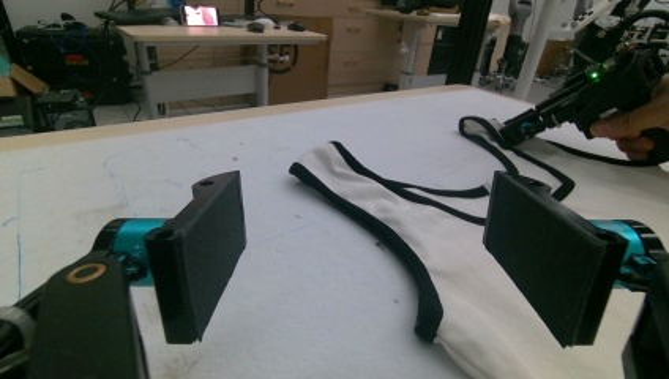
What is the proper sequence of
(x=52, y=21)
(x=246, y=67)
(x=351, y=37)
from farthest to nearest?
(x=351, y=37), (x=52, y=21), (x=246, y=67)

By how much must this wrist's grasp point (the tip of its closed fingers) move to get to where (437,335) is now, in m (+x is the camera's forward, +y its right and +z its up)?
(0.037, 0.036, -0.057)

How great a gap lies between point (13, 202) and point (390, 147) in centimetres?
29.8

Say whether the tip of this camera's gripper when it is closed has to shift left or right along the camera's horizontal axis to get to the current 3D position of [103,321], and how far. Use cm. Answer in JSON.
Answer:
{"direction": "left", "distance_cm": 4.4}

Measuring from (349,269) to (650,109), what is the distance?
34.2cm

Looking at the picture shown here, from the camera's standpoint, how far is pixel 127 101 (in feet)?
7.619

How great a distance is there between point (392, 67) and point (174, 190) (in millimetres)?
3050

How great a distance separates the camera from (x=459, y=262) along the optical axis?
20.3cm

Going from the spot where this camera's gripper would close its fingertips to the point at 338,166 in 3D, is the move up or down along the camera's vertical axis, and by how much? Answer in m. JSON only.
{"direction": "up", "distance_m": 0.026}

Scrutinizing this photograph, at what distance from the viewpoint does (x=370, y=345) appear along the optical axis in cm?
15.0

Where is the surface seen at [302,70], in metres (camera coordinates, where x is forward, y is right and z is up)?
(2.340, -0.223, 0.815)

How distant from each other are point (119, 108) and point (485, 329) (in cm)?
263.3

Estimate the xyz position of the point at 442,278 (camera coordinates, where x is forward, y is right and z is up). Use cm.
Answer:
(19.0, 6.0, -4.9)

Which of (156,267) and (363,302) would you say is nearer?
(156,267)

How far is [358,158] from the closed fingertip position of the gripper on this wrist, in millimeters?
211

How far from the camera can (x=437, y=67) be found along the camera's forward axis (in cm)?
295.4

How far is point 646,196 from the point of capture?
1.000 ft

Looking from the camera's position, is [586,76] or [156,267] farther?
[586,76]

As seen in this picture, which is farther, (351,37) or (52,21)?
(351,37)

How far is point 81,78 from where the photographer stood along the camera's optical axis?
213.9 centimetres

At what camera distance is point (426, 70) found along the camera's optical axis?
112.86 inches

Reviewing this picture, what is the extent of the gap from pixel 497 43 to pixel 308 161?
2501 mm

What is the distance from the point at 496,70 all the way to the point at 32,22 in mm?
3088

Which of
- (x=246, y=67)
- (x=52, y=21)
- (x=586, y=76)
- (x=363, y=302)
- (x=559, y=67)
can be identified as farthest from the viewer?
(x=559, y=67)

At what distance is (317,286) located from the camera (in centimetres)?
17.8

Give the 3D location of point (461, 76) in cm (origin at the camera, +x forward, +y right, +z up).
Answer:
(143.0, 53.1, 47.3)

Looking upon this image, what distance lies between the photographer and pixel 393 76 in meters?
3.096
